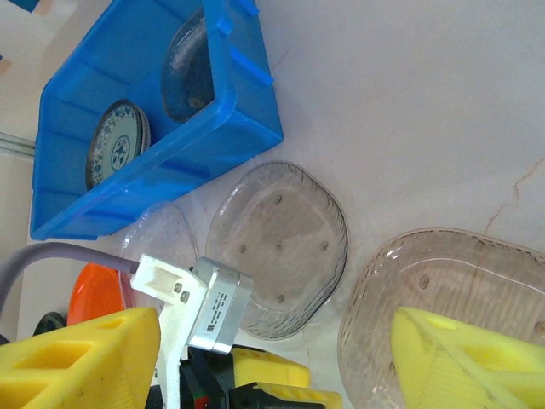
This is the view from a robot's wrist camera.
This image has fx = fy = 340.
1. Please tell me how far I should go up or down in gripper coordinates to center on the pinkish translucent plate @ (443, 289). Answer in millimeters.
The gripper should go 77 mm down.
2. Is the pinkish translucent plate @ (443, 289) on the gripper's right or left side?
Right, that's it.
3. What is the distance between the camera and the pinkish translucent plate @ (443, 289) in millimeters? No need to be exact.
Around 220 mm.
